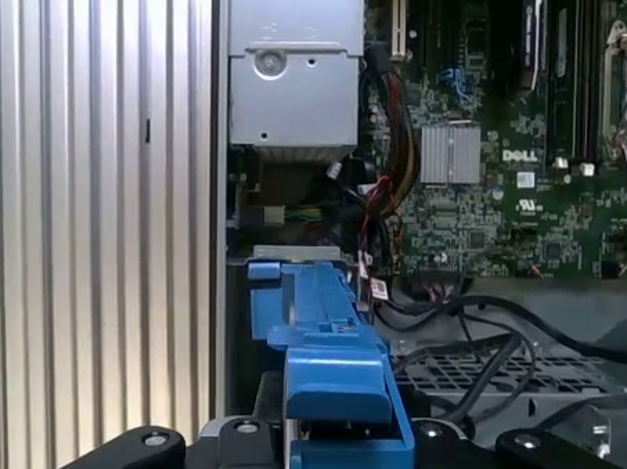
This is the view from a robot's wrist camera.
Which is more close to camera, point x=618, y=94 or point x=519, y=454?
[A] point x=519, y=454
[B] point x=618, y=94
[A]
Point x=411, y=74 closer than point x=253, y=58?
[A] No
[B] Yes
[A]
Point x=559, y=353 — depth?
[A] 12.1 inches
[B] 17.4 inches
[B]
